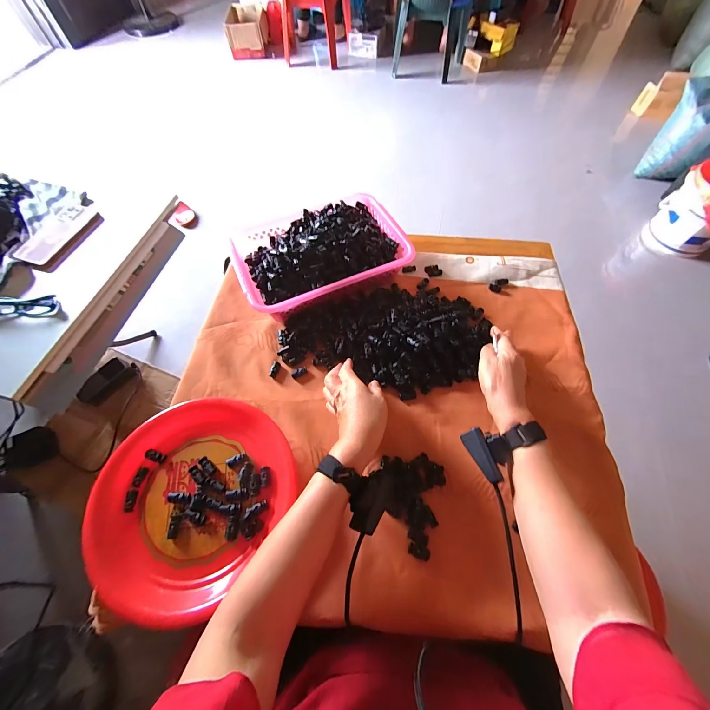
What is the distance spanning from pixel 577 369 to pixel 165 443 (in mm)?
662

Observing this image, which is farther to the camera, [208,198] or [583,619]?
[208,198]

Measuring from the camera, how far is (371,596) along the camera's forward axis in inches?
15.10

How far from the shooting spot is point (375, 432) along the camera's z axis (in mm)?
390

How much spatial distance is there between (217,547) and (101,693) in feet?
2.278

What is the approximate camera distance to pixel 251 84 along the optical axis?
6.738 feet

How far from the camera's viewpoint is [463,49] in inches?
80.08

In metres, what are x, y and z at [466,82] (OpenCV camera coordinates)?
(0.750, -1.840, 2.082)

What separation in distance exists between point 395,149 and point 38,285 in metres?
1.883

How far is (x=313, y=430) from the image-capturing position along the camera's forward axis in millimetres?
475

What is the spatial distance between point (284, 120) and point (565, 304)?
1936 mm

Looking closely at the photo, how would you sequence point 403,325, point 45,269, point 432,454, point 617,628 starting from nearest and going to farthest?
point 617,628 → point 432,454 → point 403,325 → point 45,269

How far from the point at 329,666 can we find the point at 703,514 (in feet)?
6.092

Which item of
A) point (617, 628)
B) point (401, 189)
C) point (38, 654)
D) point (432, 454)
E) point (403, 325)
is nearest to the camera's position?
point (617, 628)

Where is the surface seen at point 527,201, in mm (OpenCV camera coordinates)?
(917, -815, 1646)

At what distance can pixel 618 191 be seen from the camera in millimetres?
1487

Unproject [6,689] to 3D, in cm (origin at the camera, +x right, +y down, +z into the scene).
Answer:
(-74.9, 72.0, 66.4)

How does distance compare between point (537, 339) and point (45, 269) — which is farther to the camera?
point (45, 269)

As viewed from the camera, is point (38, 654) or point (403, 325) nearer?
point (403, 325)

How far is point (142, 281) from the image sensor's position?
2.425 ft

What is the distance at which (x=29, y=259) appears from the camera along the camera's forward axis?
2.013ft

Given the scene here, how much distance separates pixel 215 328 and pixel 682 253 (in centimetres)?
179.0

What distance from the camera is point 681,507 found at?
55.63 inches
